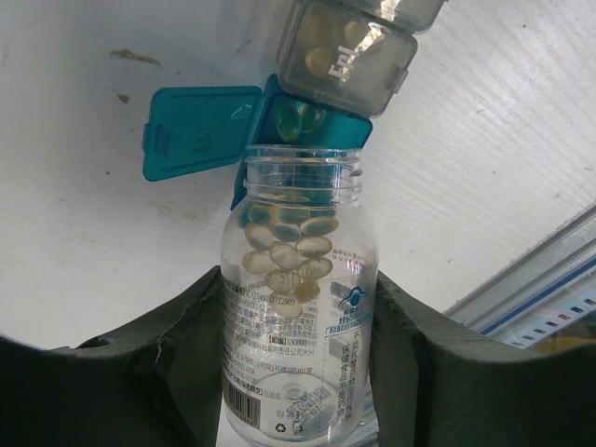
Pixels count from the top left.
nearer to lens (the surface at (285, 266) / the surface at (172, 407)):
surface at (172, 407)
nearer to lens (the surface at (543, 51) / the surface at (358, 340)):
surface at (358, 340)
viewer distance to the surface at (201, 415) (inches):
4
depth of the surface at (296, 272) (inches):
4
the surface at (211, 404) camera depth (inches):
4
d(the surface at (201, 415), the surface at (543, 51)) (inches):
7
